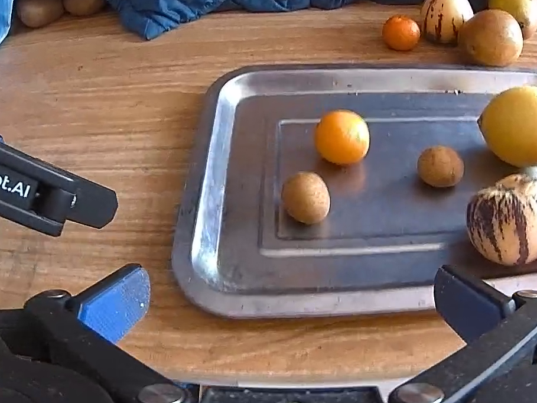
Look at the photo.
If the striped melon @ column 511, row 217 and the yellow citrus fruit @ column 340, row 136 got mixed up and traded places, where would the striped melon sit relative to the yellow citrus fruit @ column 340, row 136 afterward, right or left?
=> Left.
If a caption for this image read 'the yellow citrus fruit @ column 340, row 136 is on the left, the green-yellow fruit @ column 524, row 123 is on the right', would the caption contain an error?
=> No.
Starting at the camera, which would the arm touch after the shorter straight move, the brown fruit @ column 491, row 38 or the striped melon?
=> The striped melon.
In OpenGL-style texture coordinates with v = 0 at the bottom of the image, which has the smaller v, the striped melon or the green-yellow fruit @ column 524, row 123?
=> The striped melon.
